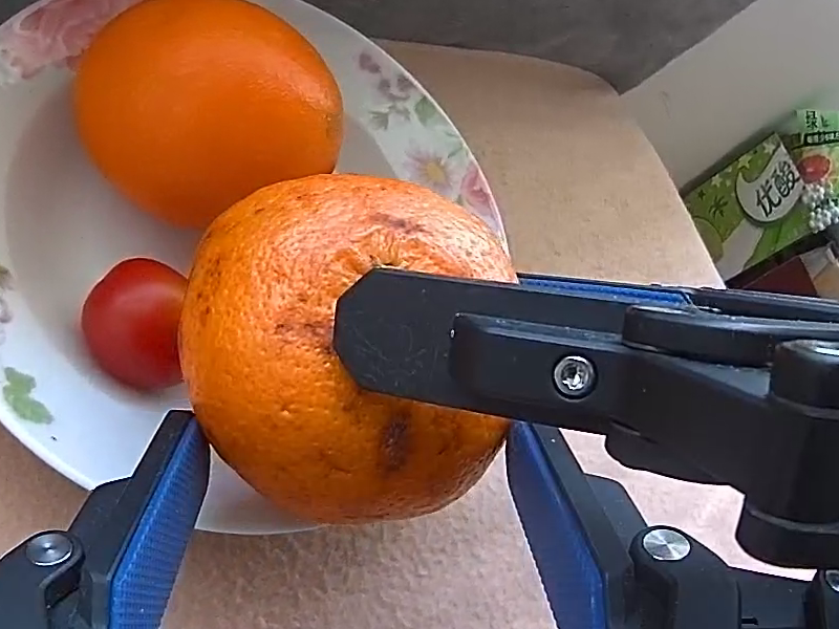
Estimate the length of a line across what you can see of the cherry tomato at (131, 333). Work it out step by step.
True size ≈ 3.2 cm
Edges: (129, 389), (136, 258)
Apparent size = √((136 − 129)² + (389 − 258)²) = 131 px
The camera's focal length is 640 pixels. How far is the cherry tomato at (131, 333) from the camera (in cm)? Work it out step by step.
Depth = focal length × true size / apparent size = 640 × 3.2 / 131 = 15.6 cm
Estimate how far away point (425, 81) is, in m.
0.270
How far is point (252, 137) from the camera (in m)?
0.154
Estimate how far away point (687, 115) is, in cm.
50.1
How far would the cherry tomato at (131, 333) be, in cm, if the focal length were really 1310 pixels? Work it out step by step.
Depth = focal length × true size / apparent size = 1310 × 3.2 / 131 = 32.0 cm
